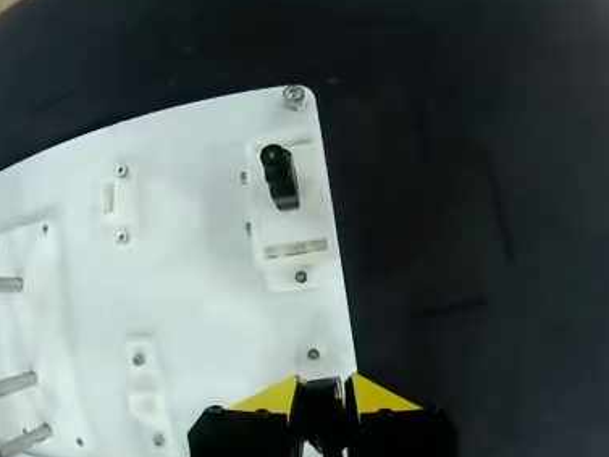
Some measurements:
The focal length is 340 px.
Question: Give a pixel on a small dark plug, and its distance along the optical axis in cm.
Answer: (323, 436), 9.4 cm

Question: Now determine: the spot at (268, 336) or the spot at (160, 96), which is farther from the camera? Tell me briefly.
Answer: Farther: the spot at (160, 96)

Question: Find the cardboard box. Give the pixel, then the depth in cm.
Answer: The camera can't see the cardboard box from here.

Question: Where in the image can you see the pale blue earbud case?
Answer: I'd need a view that shows the pale blue earbud case, and this one doesn't.

